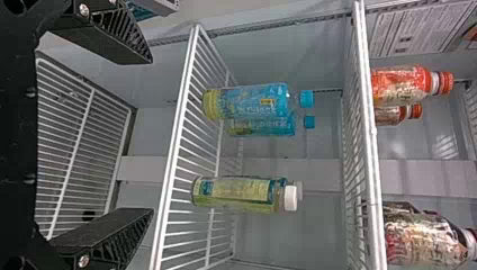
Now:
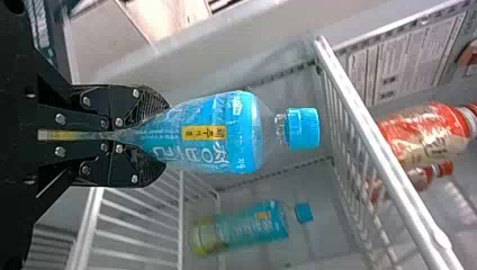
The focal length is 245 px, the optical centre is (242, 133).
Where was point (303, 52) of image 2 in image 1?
[345, 4]
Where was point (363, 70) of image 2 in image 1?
[387, 27]
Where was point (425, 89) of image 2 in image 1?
[432, 52]
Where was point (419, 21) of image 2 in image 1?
[440, 0]
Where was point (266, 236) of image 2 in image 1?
[279, 131]
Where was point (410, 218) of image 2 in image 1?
[364, 120]
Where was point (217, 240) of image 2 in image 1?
[246, 126]
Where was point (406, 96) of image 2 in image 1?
[415, 54]
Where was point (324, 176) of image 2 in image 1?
[331, 103]
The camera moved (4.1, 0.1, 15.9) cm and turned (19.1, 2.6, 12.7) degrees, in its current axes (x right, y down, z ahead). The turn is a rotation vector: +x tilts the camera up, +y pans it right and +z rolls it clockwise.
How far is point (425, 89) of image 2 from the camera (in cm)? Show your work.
Match in image 1: (432, 52)
Lens distortion: small
With the camera's turn undone = (432, 52) rotated by (-19.1, -2.6, -12.7) degrees = (391, 103)
Parallax in x = 391 - 425 = -34 px
Pixels from centre = 391 - 242 = 149 px
Depth = (focal length * move right - pixels from centre * move ahead) / parallax = (245 * 4.1 - 149 * 15.9) / (-34) = (1004.5 - 2369.1) / (-34) = -1364.6 / (-34) = 40.1 cm
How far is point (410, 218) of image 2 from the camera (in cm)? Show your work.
Match in image 1: (364, 120)
Lens distortion: small
With the camera's turn undone = (364, 120) rotated by (-19.1, -2.6, -12.7) degrees = (356, 176)
Parallax in x = 356 - 410 = -54 px
Pixels from centre = 356 - 242 = 114 px
Depth = (focal length * move right - pixels from centre * move ahead) / parallax = (245 * 4.1 - 114 * 15.9) / (-54) = (1004.5 - 1812.6) / (-54) = -808.1 / (-54) = 15.0 cm
